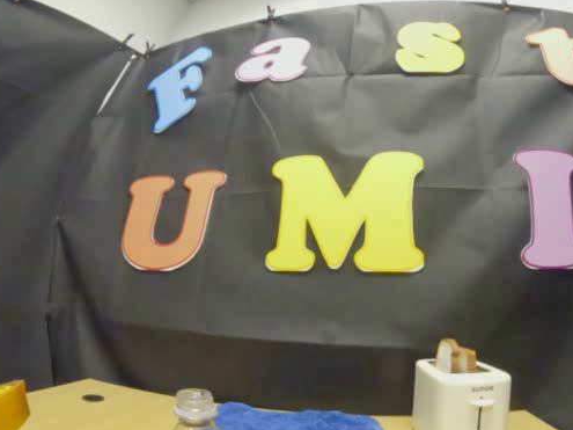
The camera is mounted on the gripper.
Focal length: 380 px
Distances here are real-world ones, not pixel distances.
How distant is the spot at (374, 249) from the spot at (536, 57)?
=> About 818 mm
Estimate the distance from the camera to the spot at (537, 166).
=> About 682 mm
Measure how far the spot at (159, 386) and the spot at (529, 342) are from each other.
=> About 898 mm
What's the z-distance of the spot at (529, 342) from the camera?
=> About 577 mm
